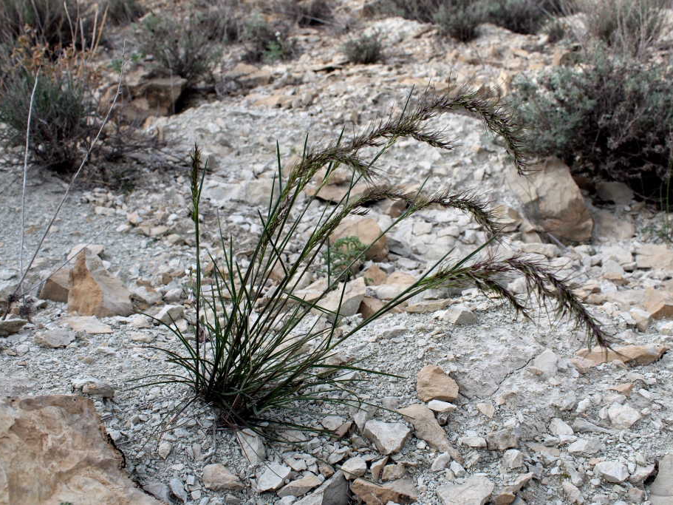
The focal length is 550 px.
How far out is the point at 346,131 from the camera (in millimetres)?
4534

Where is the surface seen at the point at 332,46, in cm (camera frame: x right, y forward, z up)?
(-4, 625, 232)

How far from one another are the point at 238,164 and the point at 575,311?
3.42m

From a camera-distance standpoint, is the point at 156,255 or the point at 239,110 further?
the point at 239,110

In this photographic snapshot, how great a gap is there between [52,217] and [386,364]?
2.49m

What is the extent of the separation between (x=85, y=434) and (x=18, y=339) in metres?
0.73

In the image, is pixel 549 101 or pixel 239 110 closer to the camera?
pixel 549 101

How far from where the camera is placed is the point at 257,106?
16.4ft

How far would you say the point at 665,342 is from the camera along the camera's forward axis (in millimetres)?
2099

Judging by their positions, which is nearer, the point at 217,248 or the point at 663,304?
the point at 663,304

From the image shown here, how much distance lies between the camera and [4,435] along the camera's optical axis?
53.3 inches

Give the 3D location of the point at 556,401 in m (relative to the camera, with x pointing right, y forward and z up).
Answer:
(0.74, 1.85, -0.50)

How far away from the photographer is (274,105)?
16.3 feet

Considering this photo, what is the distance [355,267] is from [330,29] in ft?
14.6

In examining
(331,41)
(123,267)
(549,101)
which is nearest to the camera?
(123,267)

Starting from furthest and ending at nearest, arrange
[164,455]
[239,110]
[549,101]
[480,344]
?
[239,110] → [549,101] → [480,344] → [164,455]

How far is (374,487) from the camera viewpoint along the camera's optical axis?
5.19 ft

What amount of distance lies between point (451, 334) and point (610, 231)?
6.81 ft

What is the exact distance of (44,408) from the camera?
1.48 metres

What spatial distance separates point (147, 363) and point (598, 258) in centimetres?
261

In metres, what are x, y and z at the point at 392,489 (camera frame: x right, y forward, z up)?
(0.16, 1.57, -0.67)

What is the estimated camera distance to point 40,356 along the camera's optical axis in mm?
1911

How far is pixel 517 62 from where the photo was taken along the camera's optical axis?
5367 mm
